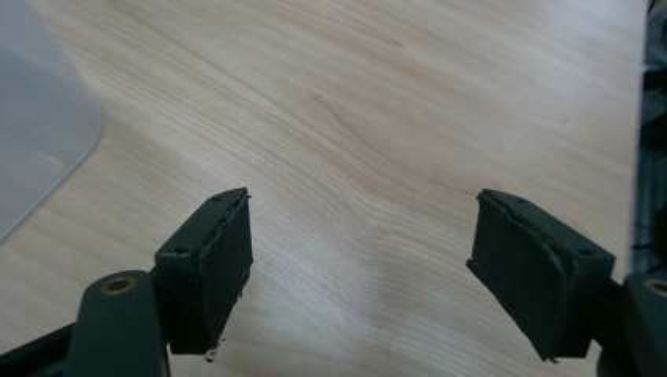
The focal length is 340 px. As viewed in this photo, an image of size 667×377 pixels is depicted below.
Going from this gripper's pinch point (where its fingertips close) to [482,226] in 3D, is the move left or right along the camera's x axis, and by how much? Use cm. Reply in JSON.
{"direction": "right", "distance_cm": 3.3}

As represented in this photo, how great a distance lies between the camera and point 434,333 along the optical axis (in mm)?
131

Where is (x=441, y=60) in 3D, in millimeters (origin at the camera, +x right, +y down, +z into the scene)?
(62, -73, 196)

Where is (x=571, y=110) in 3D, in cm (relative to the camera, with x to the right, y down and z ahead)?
(13.7, -4.4, 19.4)

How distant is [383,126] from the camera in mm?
170

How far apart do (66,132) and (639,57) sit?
33.0 centimetres

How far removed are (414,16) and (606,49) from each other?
0.131m

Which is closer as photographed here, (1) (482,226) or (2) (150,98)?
(1) (482,226)

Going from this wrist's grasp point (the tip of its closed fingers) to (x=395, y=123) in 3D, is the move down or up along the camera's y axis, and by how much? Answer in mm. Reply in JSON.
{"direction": "up", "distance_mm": 39}

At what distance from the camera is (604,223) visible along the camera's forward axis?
16.5 centimetres

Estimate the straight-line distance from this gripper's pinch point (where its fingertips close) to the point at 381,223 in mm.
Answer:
38

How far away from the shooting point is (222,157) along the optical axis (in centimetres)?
14.9

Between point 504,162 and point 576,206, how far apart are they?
0.132 ft

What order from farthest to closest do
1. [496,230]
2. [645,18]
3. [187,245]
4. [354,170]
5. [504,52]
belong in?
1. [645,18]
2. [504,52]
3. [354,170]
4. [496,230]
5. [187,245]

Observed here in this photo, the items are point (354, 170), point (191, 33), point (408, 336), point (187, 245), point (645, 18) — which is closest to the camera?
point (187, 245)

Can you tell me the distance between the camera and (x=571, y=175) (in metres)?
0.174

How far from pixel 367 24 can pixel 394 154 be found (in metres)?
0.088

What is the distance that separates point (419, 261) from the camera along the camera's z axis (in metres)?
0.142

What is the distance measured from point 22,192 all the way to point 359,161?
0.444ft

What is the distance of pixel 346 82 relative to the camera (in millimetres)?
178

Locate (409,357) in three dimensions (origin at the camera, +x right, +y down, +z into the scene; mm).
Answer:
(28, 63, 126)

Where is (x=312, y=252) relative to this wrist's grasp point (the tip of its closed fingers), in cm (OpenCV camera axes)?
(-1.7, 1.9, 2.5)

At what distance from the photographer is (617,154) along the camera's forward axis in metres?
0.185

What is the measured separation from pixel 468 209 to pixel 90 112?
175 millimetres

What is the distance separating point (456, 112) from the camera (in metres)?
0.181

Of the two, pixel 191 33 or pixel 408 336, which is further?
pixel 191 33

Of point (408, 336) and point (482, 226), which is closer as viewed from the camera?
point (482, 226)
